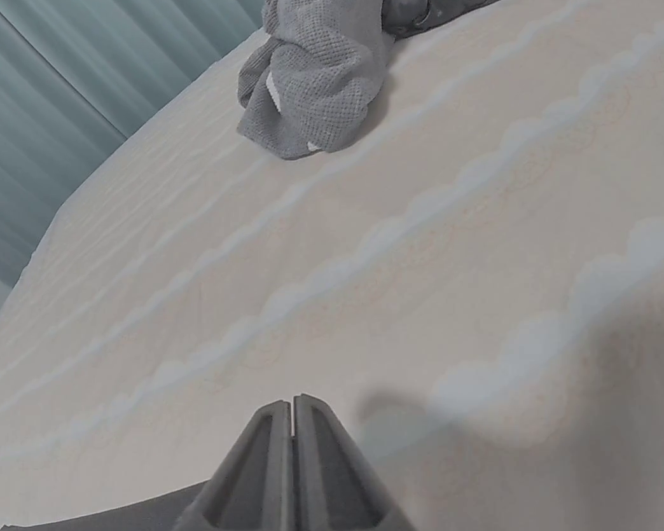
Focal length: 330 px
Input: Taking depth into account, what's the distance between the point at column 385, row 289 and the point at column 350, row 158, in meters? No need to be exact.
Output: 0.10 m
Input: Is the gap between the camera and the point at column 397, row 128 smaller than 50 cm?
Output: yes
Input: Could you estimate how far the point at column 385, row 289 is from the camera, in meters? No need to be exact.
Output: 0.14 m
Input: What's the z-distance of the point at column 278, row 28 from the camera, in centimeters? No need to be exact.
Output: 23 cm
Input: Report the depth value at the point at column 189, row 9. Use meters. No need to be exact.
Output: 0.99 m
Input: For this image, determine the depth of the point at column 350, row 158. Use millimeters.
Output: 203 mm
